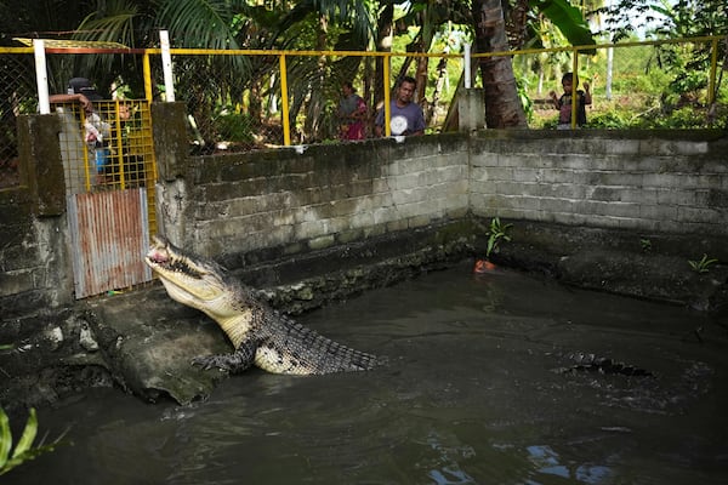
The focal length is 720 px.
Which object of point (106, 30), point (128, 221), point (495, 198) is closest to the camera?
point (128, 221)

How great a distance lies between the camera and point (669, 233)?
28.5 feet

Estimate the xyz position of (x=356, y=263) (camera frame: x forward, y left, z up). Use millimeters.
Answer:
(8781, 96, -259)

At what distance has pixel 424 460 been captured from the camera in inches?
195

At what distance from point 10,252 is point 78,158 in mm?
1056

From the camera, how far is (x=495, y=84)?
10344mm

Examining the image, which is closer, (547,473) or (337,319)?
(547,473)

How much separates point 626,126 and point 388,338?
4.78 metres

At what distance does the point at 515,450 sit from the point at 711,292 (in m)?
4.13

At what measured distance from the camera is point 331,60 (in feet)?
32.0

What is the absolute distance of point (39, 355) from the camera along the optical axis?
613 cm

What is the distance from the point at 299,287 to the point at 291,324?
124 centimetres

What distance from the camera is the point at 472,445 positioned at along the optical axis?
16.8ft

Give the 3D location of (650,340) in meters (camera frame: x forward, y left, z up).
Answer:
(7.15, -2.85, -0.97)

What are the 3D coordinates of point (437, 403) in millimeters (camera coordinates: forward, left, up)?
(5816, -593, -1299)

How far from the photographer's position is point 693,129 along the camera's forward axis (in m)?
8.38

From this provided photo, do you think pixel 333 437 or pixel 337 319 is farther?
pixel 337 319

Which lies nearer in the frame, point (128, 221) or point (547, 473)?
point (547, 473)

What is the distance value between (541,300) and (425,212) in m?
2.10

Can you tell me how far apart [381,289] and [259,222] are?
6.54ft

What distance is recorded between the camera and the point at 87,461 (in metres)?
5.08

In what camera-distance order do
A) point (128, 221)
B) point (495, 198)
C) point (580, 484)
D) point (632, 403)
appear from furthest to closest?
point (495, 198) > point (128, 221) > point (632, 403) > point (580, 484)

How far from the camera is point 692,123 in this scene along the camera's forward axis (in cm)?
928
